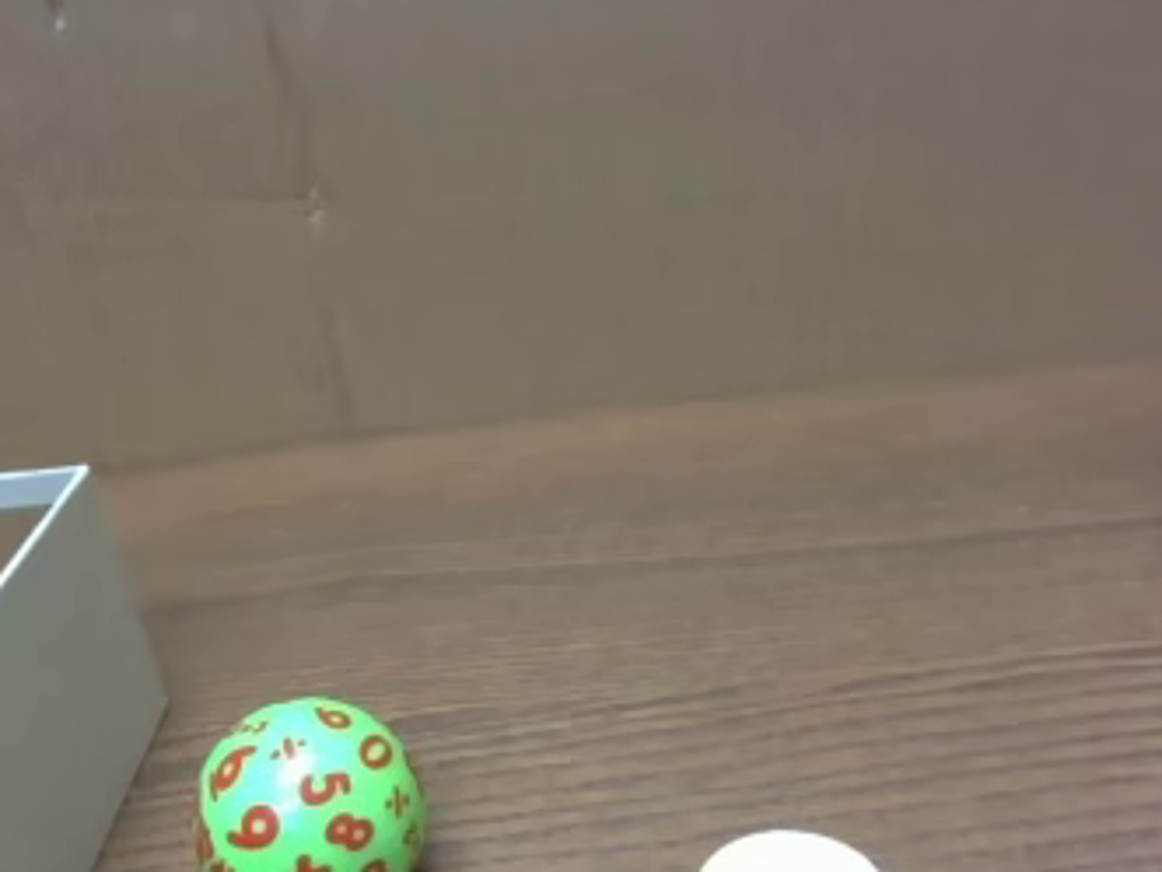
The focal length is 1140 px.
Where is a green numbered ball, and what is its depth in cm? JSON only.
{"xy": [306, 803], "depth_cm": 29.6}
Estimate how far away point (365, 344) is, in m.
0.604
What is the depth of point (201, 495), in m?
0.606
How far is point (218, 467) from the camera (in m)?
0.636
